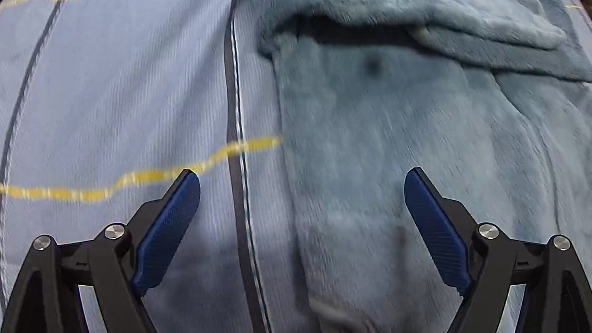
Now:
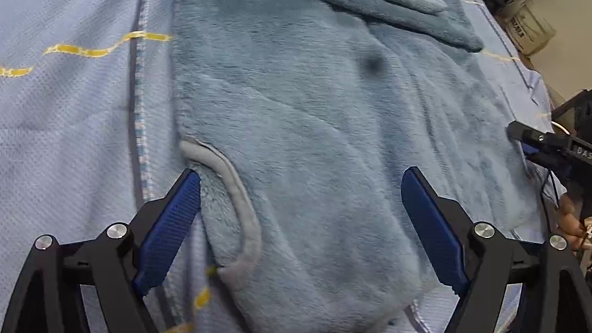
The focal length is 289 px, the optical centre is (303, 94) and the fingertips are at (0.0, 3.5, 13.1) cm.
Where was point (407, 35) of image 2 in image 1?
[533, 84]
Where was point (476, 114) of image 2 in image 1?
out of view
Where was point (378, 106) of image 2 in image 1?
[514, 198]
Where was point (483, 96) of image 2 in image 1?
out of view
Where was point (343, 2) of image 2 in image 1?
[473, 58]
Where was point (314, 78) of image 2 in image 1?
[453, 180]
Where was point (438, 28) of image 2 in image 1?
[560, 68]
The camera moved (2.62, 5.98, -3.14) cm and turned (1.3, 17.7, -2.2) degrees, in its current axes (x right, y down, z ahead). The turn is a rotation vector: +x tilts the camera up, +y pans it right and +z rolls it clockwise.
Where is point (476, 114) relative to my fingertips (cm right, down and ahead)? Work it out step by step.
In image 1: out of view, so can't triangulate
Depth ≈ 23.8 cm
Right of the camera ≈ 16.4 cm
Down from the camera ≈ 1.9 cm
Offset = (right, down, depth) − fingertips = (16.4, 1.9, 23.8) − (0.0, 3.5, 13.1) = (16.4, -1.6, 10.7) cm
Is that point where the fingertips would close? no
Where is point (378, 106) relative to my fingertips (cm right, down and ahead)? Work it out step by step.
In image 1: (514, 198)
Lens distortion: too large to triangulate
Depth ≈ 18.8 cm
Right of the camera = (x − centre x) × depth ÷ focal length = (378 − 303) × 18.8 ÷ 289 = 4.9 cm
Down from the camera = (y − centre y) × depth ÷ focal length = (106 − 94) × 18.8 ÷ 289 = 0.8 cm
Offset = (right, down, depth) − fingertips = (4.9, 0.8, 18.8) − (0.0, 3.5, 13.1) = (4.9, -2.7, 5.7) cm
Is that point where the fingertips would close? no
